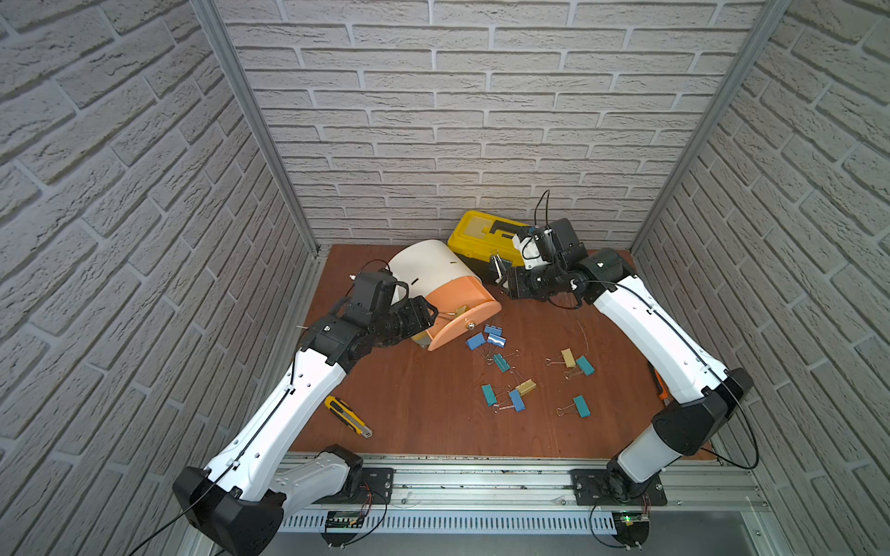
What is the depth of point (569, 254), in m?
0.557
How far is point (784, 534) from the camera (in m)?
0.705
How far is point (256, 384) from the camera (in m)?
0.934
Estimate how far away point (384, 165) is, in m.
1.014
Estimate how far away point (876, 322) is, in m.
0.536
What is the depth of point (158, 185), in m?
0.604
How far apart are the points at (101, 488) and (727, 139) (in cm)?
144.6
